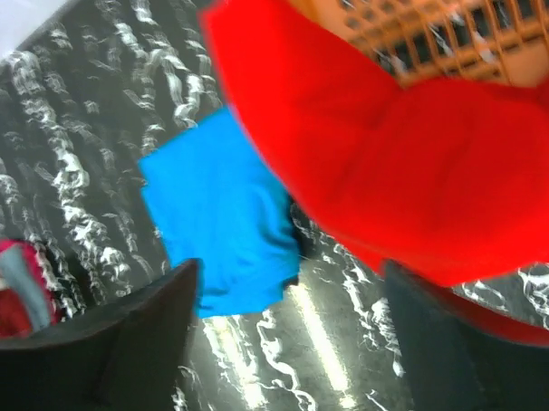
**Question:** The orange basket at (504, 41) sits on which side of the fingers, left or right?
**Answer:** right

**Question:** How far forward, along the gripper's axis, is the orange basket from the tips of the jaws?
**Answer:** around 0.210 meters

